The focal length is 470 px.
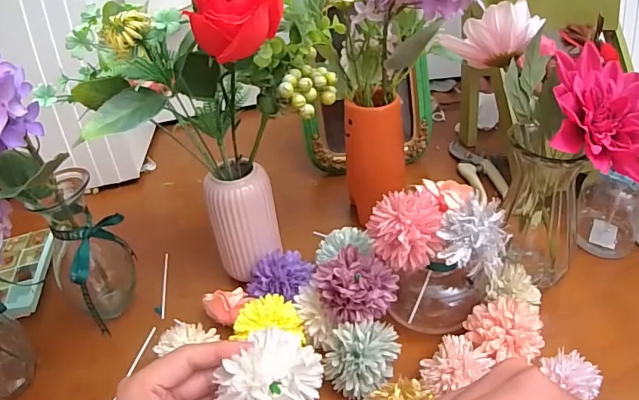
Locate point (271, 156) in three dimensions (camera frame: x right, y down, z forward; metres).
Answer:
(-0.062, -0.057, 0.607)

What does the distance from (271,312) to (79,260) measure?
0.169 m

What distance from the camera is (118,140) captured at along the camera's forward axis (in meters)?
0.588

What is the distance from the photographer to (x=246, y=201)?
1.319 feet

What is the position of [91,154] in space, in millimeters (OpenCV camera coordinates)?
(-315, -64, 589)

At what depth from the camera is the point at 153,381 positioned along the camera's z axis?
24.6 centimetres

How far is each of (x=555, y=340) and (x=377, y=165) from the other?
247 millimetres

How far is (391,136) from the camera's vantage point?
0.458 meters

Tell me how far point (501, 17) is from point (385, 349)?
0.888 ft

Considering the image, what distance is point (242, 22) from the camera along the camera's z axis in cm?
23.1

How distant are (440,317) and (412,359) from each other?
0.043 meters

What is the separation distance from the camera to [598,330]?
360 mm

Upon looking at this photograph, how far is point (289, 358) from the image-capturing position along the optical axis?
263 mm

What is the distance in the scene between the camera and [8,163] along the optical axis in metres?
0.325

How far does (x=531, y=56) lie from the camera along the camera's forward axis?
1.141 feet

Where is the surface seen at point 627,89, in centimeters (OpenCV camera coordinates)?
(22.5, -8.0, 27.7)
